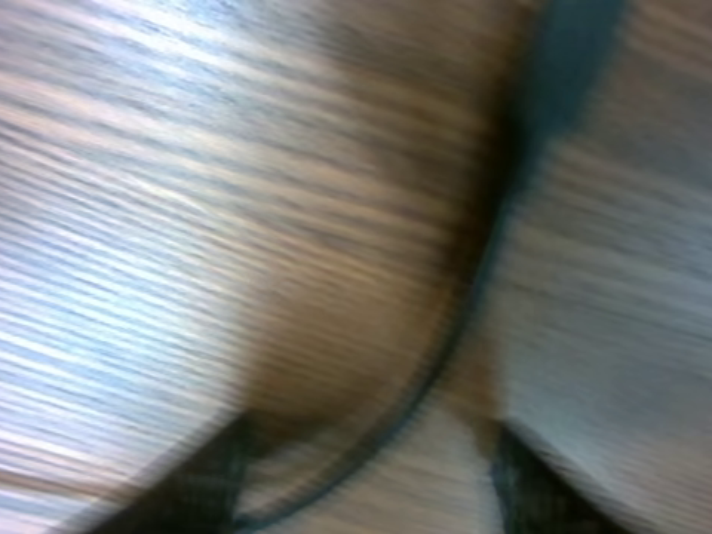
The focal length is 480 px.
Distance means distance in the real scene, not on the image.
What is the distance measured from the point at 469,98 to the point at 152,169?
5.0 cm

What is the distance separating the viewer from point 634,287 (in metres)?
0.08

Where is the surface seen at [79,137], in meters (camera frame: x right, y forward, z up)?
(-0.042, 0.074, 0.020)

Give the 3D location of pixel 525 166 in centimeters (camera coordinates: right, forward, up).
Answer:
(2.7, 7.5, 1.6)

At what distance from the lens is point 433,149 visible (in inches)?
2.92

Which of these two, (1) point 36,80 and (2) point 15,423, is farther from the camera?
(2) point 15,423

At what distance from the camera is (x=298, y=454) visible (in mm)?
100

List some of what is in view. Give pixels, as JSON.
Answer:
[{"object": "blurred cord", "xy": [472, 282]}]

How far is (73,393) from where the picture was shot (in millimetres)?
95

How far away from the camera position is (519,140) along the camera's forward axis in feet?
0.24

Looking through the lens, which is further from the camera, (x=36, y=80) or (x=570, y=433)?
(x=570, y=433)

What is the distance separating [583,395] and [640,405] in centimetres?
1.3

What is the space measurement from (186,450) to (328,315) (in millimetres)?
44

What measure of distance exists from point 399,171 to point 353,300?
0.02 m

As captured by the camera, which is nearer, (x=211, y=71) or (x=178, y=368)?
(x=211, y=71)

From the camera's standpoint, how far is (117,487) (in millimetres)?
105

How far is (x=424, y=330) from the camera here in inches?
3.45

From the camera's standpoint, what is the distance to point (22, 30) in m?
0.07
